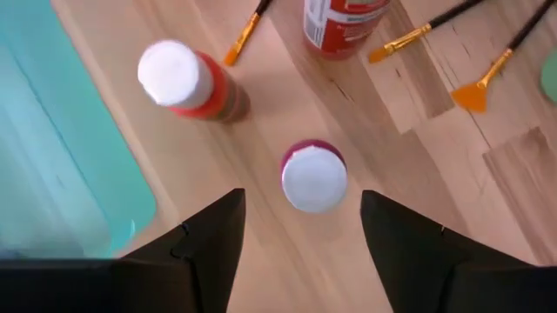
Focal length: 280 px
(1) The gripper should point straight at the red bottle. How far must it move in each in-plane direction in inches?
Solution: left by 1.9 in / up by 1.8 in
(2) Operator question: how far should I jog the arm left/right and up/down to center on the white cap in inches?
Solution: right by 0.1 in / up by 0.4 in
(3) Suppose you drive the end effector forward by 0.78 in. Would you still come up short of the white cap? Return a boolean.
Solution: false
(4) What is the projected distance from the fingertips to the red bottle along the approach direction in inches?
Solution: 0.9 in
